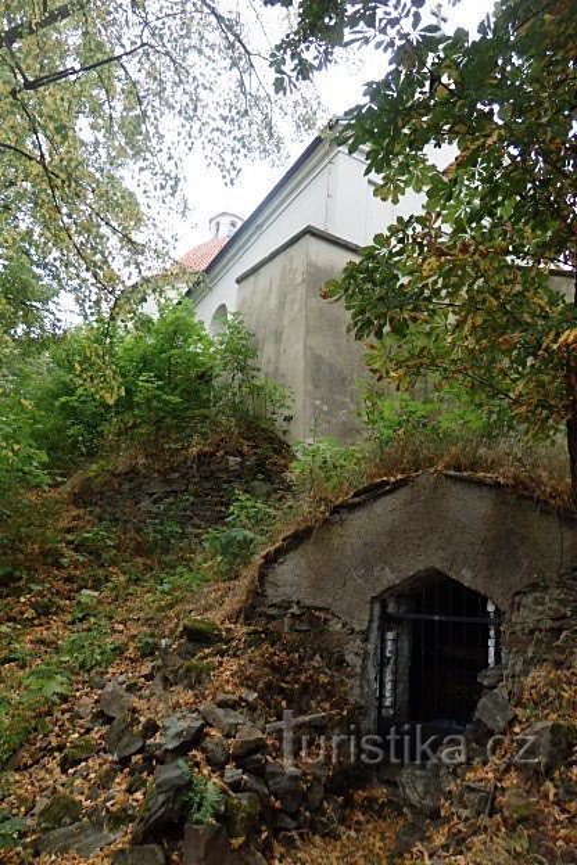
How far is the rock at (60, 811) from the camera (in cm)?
408.6
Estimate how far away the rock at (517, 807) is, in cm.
358.2
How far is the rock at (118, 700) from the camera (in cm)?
497.3
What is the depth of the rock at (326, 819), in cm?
440.8
